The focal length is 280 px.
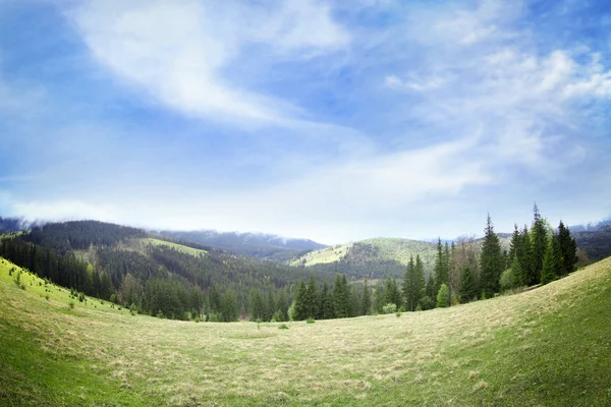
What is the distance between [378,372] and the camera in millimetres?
20953

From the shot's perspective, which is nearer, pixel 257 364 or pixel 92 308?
pixel 257 364

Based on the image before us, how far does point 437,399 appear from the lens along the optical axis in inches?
597

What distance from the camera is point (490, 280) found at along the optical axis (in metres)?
63.8

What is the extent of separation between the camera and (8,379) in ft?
41.4

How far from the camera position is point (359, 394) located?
58.2 feet

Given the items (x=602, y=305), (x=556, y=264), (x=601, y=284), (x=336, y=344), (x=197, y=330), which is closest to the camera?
(x=602, y=305)

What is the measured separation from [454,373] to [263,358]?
1614cm

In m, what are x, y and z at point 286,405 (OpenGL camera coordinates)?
(-1.10, -11.85, -16.64)

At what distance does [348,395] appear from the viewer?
17.8 metres

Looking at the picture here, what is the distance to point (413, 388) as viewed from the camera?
1733 centimetres

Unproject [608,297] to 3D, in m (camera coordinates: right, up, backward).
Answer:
(18.60, -5.78, -17.42)

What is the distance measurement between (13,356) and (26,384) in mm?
3704

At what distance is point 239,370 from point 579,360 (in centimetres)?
2098

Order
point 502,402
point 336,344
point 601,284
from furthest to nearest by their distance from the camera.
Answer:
point 336,344
point 601,284
point 502,402

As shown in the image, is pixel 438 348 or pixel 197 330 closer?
pixel 438 348

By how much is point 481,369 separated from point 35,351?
26801 mm

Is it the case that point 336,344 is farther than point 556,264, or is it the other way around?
point 556,264

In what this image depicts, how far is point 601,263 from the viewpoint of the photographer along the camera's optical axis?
102 ft

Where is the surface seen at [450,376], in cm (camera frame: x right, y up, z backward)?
(895, -1071, -1750)

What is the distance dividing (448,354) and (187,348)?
2401 centimetres

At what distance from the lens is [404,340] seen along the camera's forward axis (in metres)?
29.0

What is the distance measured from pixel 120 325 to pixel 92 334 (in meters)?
12.9
